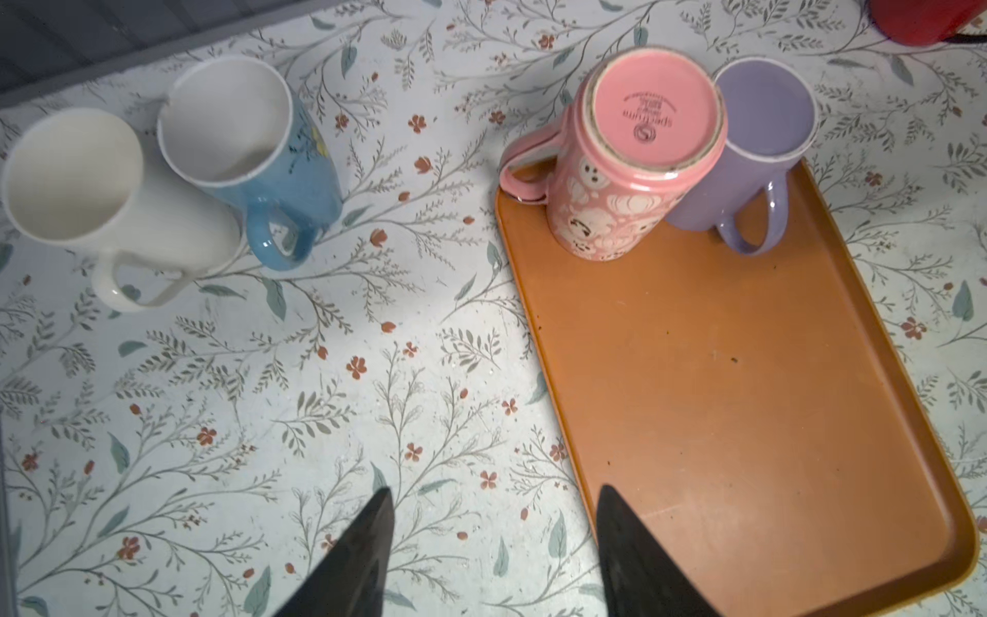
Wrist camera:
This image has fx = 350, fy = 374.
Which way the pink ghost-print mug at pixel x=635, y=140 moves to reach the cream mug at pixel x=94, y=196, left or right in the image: left.
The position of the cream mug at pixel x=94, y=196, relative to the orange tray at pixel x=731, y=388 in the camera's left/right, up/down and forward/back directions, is 47.1 centimetres to the left, 13.4 centimetres up and 3.4 centimetres back.
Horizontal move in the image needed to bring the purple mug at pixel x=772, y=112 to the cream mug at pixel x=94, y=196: left.
